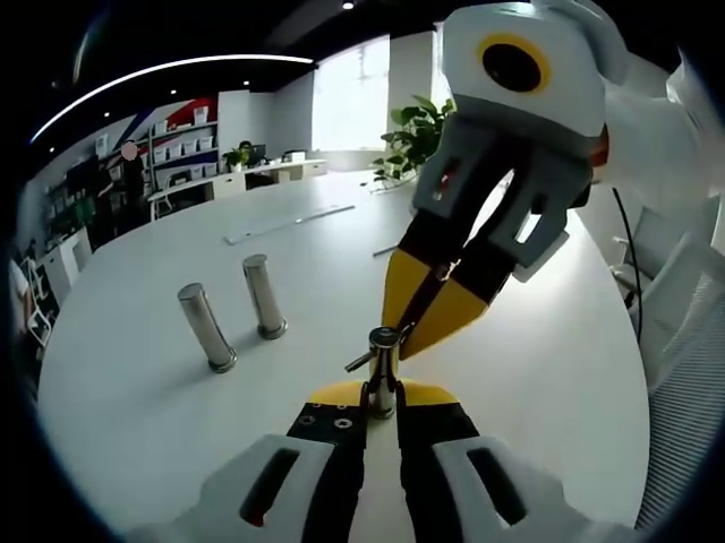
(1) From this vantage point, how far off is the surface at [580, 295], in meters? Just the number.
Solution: 0.237
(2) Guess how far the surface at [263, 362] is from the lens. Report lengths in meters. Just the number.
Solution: 0.154
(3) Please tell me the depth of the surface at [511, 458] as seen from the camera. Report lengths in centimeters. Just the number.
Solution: 4.6
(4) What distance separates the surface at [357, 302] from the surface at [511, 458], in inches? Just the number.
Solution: 7.4
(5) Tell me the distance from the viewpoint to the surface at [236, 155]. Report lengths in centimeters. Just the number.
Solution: 243.0
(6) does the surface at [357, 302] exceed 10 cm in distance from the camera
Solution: Yes.
